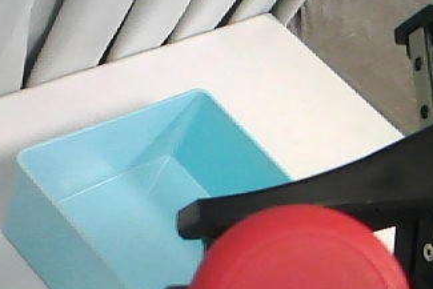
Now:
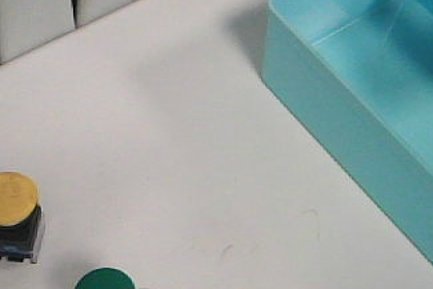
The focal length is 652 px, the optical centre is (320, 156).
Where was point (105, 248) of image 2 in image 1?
out of view
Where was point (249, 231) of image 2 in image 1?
out of view
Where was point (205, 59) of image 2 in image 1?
out of view
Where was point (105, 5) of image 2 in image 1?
out of view
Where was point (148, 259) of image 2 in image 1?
out of view
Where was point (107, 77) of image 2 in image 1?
out of view
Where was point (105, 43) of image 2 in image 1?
out of view
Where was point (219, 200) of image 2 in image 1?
out of view
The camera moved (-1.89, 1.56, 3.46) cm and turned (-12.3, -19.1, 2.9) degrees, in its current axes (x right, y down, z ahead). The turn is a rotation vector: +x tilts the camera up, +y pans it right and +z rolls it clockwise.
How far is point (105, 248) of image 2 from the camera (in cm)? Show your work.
Match in image 1: out of view, so can't triangulate
Depth ~ 51.7 cm
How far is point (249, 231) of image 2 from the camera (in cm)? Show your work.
Match in image 1: out of view, so can't triangulate
Depth ~ 55.3 cm
